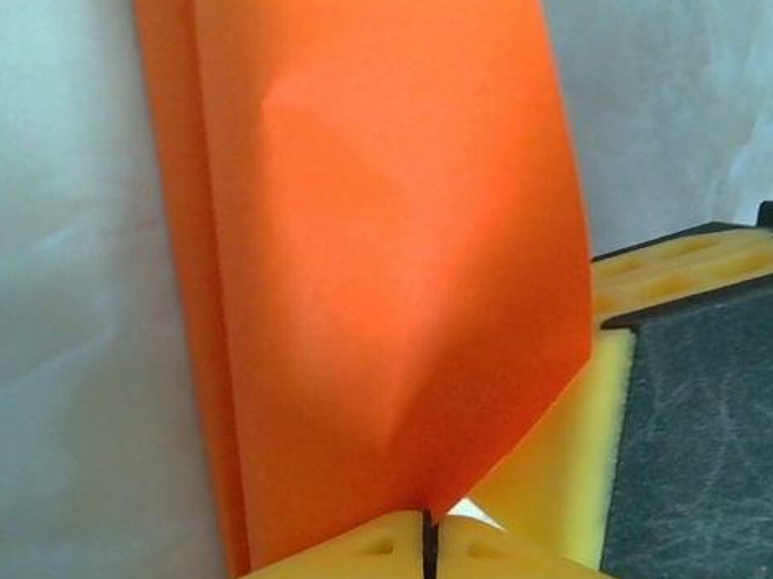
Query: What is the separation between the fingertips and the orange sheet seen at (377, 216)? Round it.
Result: Around 5 centimetres
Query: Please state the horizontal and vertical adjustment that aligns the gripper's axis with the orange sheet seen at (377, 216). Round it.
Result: 1 centimetre to the left, 5 centimetres up
